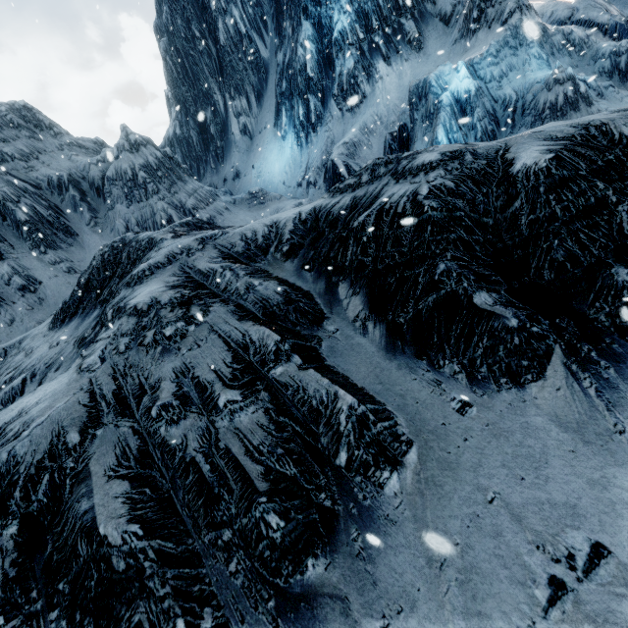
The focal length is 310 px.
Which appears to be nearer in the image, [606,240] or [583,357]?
[583,357]

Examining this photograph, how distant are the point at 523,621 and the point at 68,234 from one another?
19163 millimetres

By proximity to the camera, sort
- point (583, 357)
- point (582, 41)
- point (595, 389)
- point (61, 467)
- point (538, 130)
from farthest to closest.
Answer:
point (582, 41) → point (538, 130) → point (61, 467) → point (583, 357) → point (595, 389)

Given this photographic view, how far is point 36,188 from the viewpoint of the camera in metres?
15.8

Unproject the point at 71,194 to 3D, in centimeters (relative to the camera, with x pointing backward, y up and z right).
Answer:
(-1588, 603, -1228)

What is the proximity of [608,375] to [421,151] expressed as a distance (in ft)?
13.0

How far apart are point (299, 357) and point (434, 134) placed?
36.6ft

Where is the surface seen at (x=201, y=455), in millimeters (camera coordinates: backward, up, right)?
(-2838, -1281, -1015)

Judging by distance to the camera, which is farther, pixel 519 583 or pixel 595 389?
pixel 595 389

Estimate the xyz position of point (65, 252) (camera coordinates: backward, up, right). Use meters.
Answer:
(-14.34, 2.80, -11.36)

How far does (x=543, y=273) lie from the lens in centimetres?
334

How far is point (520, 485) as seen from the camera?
2.31m

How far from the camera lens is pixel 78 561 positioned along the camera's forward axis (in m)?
2.48

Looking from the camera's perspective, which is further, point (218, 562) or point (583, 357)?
point (583, 357)

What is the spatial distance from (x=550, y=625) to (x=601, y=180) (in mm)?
4042

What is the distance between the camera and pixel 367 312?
3.97 meters

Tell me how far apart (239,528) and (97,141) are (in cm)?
2947

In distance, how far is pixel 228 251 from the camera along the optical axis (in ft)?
19.9

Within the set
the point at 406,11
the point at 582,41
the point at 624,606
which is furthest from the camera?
the point at 406,11

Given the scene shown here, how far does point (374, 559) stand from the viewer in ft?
7.35

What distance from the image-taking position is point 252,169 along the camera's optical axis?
75.7 ft

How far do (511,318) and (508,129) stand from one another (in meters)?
10.2

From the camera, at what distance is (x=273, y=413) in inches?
119
